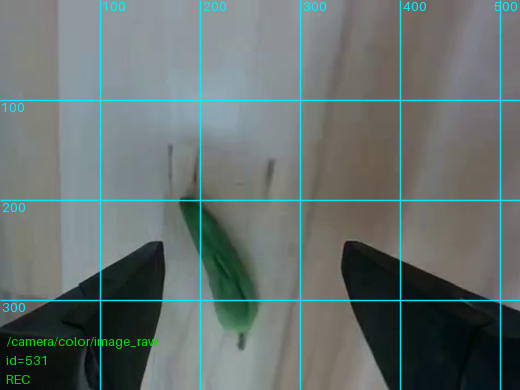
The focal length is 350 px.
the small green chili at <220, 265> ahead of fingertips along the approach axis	1.9 cm
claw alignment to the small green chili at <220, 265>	left by 1.1 cm, down by 1.3 cm
